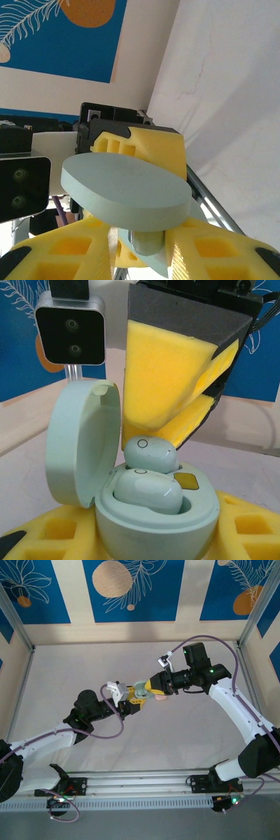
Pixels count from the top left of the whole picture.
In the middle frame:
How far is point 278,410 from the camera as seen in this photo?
1.979 ft

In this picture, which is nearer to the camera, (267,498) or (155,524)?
(155,524)

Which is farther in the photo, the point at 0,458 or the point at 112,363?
the point at 112,363

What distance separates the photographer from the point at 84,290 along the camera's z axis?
0.137 m

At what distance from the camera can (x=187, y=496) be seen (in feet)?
0.231

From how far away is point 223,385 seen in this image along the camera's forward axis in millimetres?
140

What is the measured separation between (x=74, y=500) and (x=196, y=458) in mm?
554

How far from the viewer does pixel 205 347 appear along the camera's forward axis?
0.255ft

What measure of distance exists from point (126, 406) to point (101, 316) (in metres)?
0.085

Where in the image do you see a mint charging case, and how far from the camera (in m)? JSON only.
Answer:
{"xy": [154, 528], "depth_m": 0.057}

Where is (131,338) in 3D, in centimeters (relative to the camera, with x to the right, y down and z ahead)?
(-0.3, -2.9, 8.3)

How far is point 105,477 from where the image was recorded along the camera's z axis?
0.290 feet

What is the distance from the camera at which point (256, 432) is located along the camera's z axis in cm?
65.1

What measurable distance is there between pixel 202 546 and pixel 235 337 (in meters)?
0.077

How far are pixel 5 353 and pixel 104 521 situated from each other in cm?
66.3

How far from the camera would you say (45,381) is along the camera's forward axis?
73.9cm

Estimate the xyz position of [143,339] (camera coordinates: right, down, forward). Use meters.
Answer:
(0.001, -0.029, 0.081)
